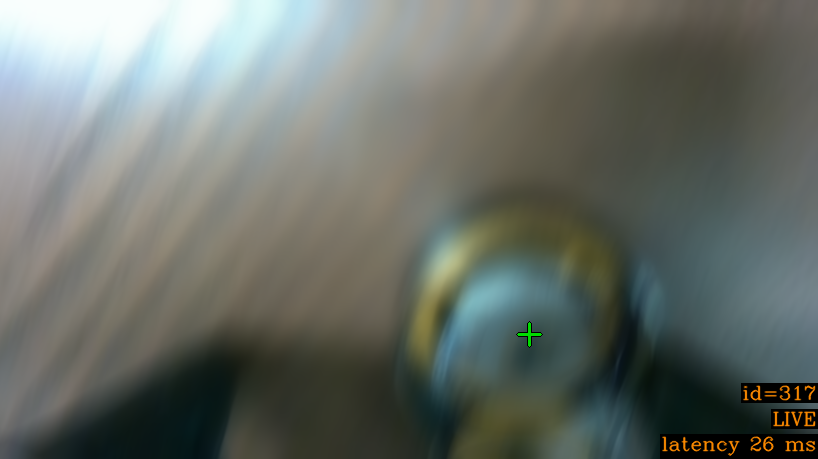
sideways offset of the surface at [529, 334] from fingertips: right 1.9 centimeters
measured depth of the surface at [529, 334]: 9.0 centimeters
